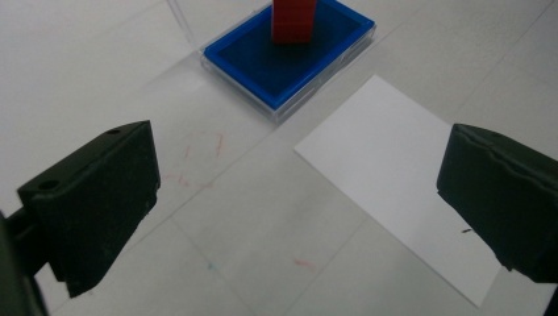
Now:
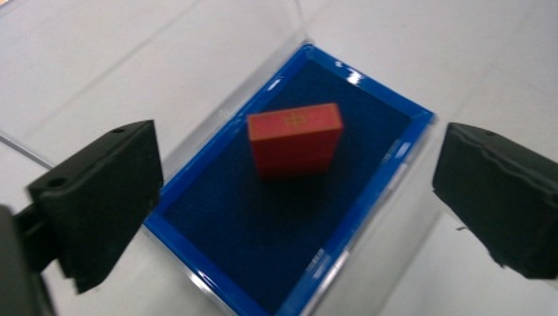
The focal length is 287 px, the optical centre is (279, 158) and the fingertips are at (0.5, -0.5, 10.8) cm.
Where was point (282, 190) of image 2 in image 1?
[284, 49]
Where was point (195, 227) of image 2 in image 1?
[235, 59]
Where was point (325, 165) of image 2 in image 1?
[308, 36]
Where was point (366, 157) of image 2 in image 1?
[332, 39]
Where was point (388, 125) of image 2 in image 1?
[348, 26]
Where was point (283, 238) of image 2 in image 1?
[282, 69]
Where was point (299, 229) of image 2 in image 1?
[291, 66]
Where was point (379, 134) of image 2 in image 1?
[342, 30]
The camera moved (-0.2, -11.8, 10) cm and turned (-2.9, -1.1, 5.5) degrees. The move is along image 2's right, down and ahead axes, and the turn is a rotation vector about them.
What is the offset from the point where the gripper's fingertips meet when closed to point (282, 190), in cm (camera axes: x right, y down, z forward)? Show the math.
Match in image 1: (284, 49)
Lens distortion: small
Corrected for the turn = (284, 49) rotated by (2.9, 1.1, -5.5) degrees = (278, 32)
Shift in y = 32 - 190 = -158 px
Pixels from centre = 32 - 158 = -126 px
Depth = (focal length * move down - pixels from centre * move ahead) / shift = (287 * (-11.8) - (-126) * 10) / (-158) = (-3386.6 - (-1260)) / (-158) = -2126.6 / (-158) = 13.5 cm
Right of the camera = (x - centre x) * depth / focal length = (282 - 279) * 13.5 / 287 = 0.1 cm
Down from the camera = (y - centre y) * depth / focal length = (190 - 158) * 13.5 / 287 = 1.5 cm
Offset = (right, down, depth) - fingertips = (0.1, 1.5, 13.5) - (0.5, -0.5, 10.8) = (-0.4, 2.0, 2.7) cm
Between the fingers? no
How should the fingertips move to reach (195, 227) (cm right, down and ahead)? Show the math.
Match in image 1: (235, 59)
Lens distortion: small
Corrected for the turn = (235, 59) rotated by (2.9, 1.1, -5.5) degrees = (230, 47)
Shift in y = 47 - 227 = -180 px
Pixels from centre = 47 - 158 = -111 px
Depth = (focal length * move down - pixels from centre * move ahead) / shift = (287 * (-11.8) - (-111) * 10) / (-180) = (-3386.6 - (-1110)) / (-180) = -2276.6 / (-180) = 12.6 cm
Right of the camera = (x - centre x) * depth / focal length = (195 - 279) * 12.6 / 287 = -3.7 cm
Down from the camera = (y - centre y) * depth / focal length = (227 - 158) * 12.6 / 287 = 3.0 cm
Offset = (right, down, depth) - fingertips = (-3.7, 3.0, 12.6) - (0.5, -0.5, 10.8) = (-4.2, 3.5, 1.8) cm
Between the fingers? no
